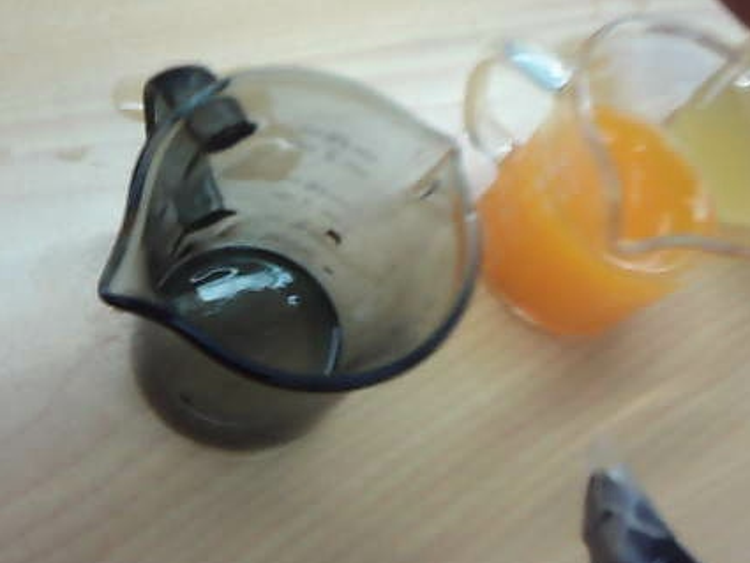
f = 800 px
Input: How far forward until the jaws are level with the measuring cup at x=297, y=249? (in inches) Number only.
Output: 3.6
